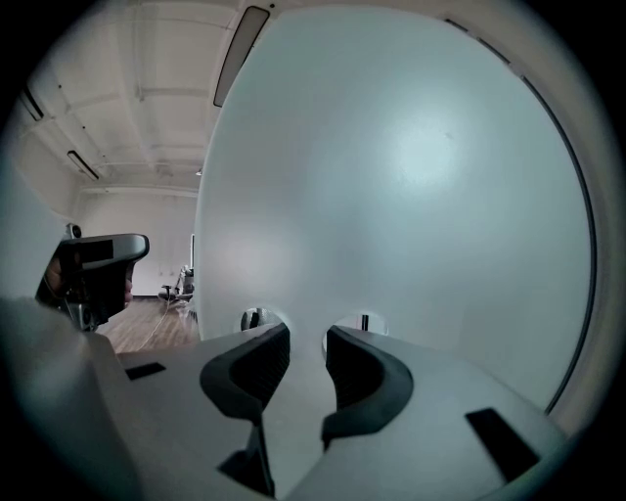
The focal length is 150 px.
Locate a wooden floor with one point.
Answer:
[148,328]

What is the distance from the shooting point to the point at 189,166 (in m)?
2.985

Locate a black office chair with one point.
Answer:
(184,286)

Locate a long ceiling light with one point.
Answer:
(246, 44)

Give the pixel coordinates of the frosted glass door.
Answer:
(411, 177)
